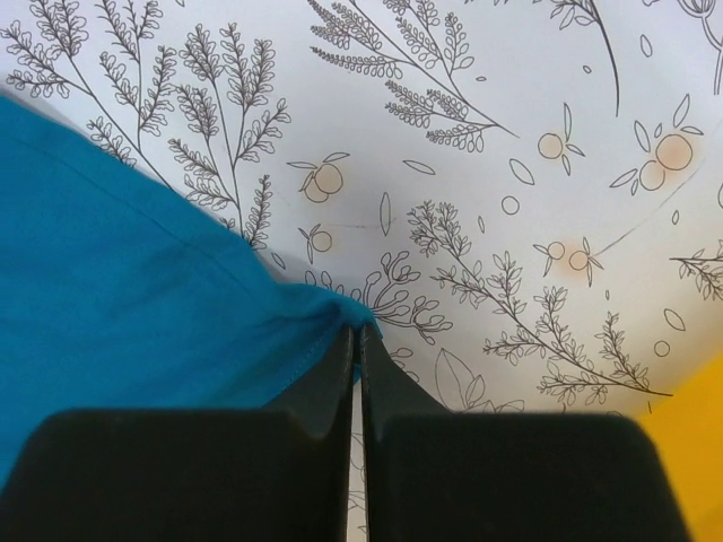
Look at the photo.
Q: Camera distance of the point at x=303, y=44?
A) 1.7 in
B) 3.0 in
C) 9.3 in
D) 5.3 in
A: D)
Q: If you measured straight from the point at x=485, y=352 to the point at x=514, y=210 with a ruler, what would you get?
A) 18.2 in
B) 8.7 in
C) 2.0 in
D) 4.2 in
A: C)
Q: How far back from the lens is the point at x=461, y=34?
A) 5.4 in
B) 2.6 in
A: A)
Q: What is the Euclidean distance between the point at x=423, y=331 and the point at x=687, y=159?
A) 2.2 in
B) 4.1 in
C) 1.2 in
A: B)
Q: distance from camera to the point at x=423, y=331?
A) 6.1 in
B) 16.8 in
C) 27.9 in
D) 10.2 in
A: A)
Q: How long would a straight line from the point at x=461, y=34 to the point at x=303, y=44 be?
A) 19.0 in
B) 8.8 in
C) 1.9 in
D) 4.1 in
A: C)
